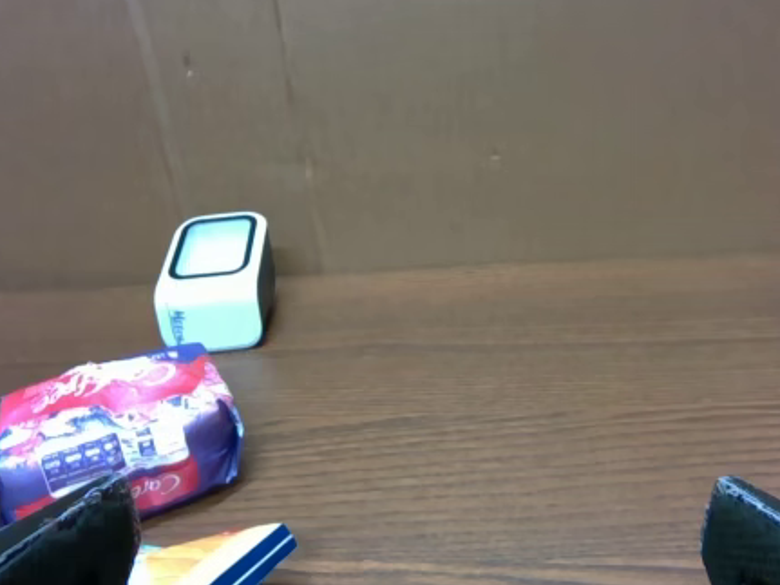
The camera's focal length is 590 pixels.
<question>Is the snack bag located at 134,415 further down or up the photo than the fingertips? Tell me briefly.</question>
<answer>In the photo, the snack bag located at 134,415 appears further up.</answer>
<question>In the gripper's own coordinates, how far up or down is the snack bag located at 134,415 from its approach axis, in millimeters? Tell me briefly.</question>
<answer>It's 126 millimeters down.</answer>
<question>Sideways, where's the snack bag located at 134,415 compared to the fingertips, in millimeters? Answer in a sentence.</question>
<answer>For the fingers to line up with the snack bag located at 134,415, the hand should shift 158 millimeters to the left.</answer>
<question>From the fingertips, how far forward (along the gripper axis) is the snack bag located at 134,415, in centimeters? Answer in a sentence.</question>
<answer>The remaining forward travel before the fingers are even with the snack bag located at 134,415 is 19.4 centimeters.</answer>
